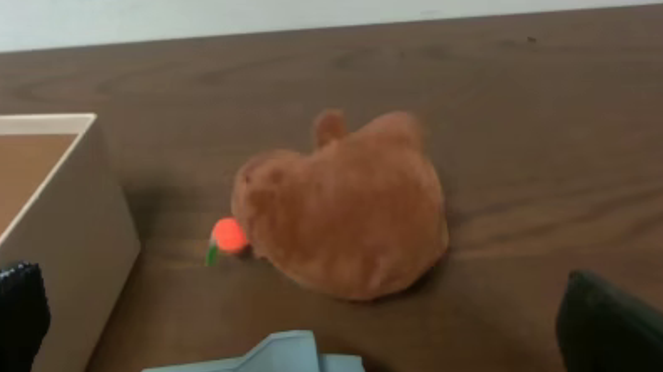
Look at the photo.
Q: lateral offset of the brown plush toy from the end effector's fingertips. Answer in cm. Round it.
2 cm right
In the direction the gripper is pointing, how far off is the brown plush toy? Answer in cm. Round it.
15 cm
